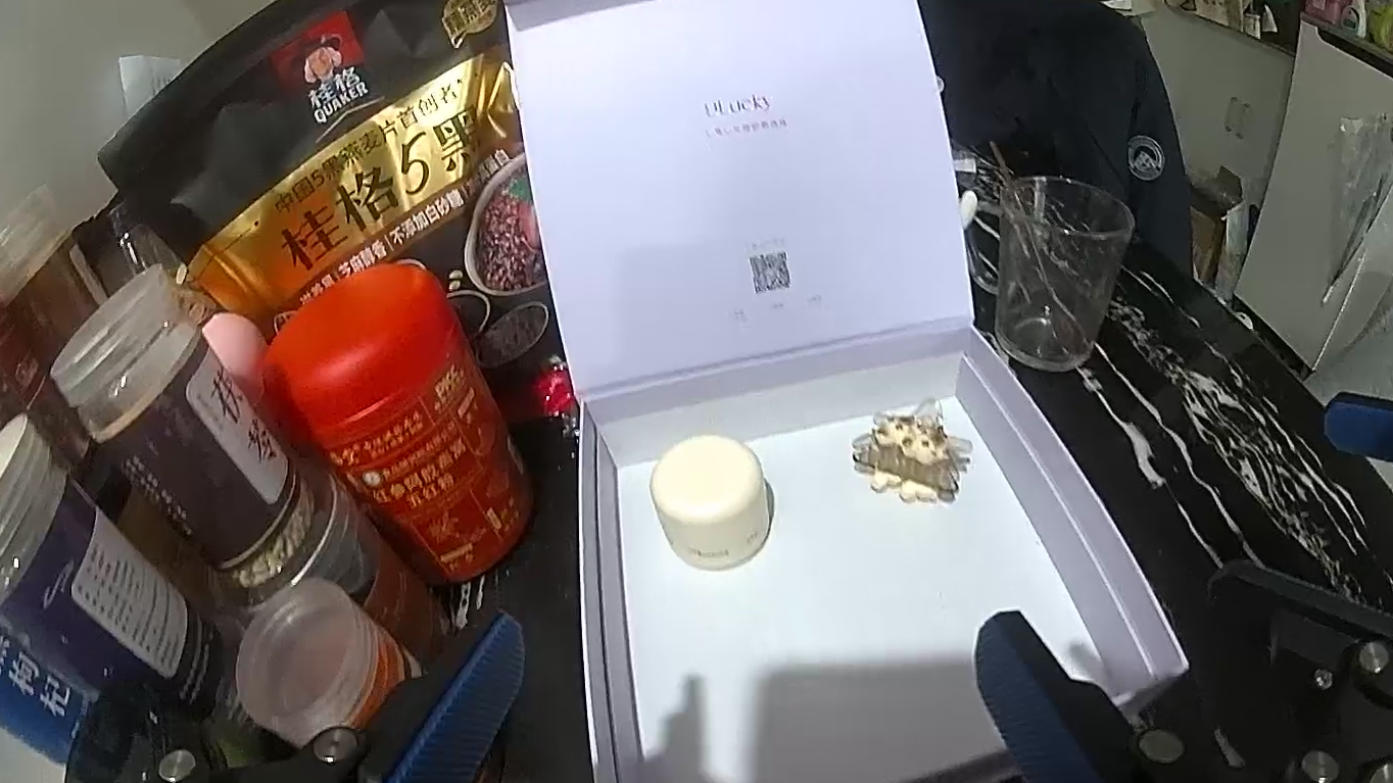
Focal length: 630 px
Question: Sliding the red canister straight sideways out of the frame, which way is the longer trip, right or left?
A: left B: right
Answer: B

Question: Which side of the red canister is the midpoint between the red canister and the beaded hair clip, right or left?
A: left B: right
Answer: B

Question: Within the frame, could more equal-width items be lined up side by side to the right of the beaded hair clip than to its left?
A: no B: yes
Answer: A

